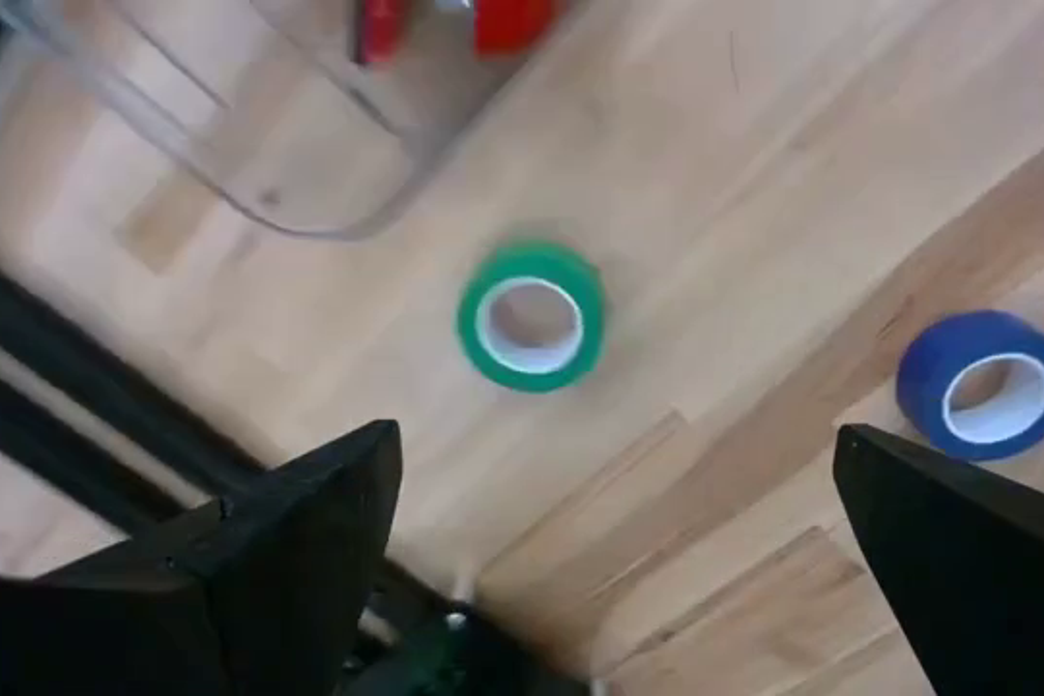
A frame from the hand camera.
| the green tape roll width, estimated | 59 mm. |
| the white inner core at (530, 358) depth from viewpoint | 261 mm. |
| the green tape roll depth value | 249 mm. |
